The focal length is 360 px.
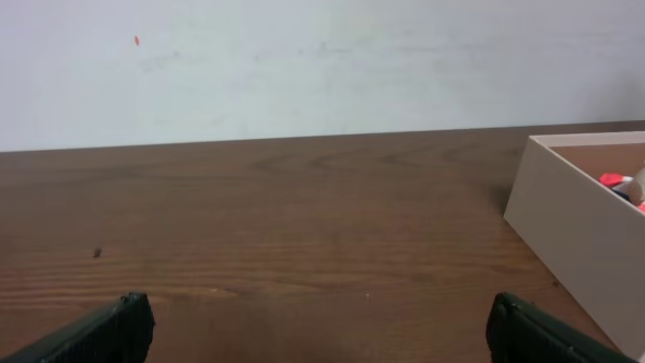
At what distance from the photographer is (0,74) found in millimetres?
511

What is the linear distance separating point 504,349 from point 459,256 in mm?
280

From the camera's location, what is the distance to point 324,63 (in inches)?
21.75

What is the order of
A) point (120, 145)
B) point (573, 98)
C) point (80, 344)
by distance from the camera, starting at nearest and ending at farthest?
point (80, 344)
point (120, 145)
point (573, 98)

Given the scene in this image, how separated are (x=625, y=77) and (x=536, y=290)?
20.44 inches

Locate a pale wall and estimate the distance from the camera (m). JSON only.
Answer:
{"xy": [289, 55], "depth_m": 0.541}

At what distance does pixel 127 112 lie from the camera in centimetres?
55.7

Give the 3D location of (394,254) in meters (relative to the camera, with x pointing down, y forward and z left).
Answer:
(0.074, 0.359, -0.072)

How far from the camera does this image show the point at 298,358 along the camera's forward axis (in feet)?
0.859

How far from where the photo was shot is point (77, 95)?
53.7 cm

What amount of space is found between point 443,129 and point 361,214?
0.298 meters

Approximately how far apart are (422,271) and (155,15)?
1.595 ft

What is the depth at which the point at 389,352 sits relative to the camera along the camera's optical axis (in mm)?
265

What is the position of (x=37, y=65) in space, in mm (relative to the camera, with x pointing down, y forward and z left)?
(-171, 510, 419)

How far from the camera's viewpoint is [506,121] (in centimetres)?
63.3

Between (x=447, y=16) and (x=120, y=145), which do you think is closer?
(x=447, y=16)

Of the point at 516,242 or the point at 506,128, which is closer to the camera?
the point at 516,242

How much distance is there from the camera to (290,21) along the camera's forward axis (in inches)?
20.38
